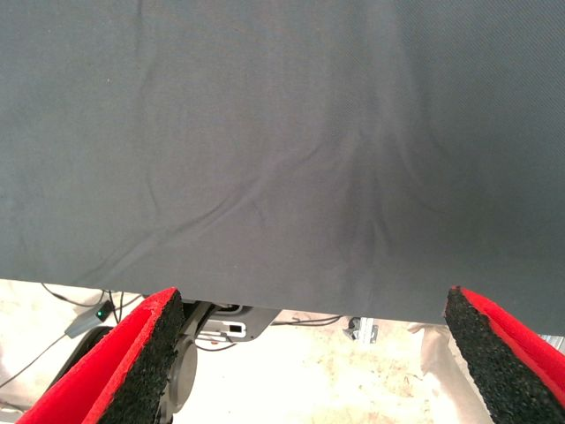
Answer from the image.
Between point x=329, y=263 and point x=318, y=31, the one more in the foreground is point x=318, y=31.
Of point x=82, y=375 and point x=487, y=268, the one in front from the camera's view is point x=82, y=375.
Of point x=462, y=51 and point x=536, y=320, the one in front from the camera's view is point x=462, y=51.
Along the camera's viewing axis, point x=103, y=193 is 25.0cm out.
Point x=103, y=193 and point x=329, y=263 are 17.6cm apart.
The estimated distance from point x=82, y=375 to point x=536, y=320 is 31.1cm.
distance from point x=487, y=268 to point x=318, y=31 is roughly 20.1cm
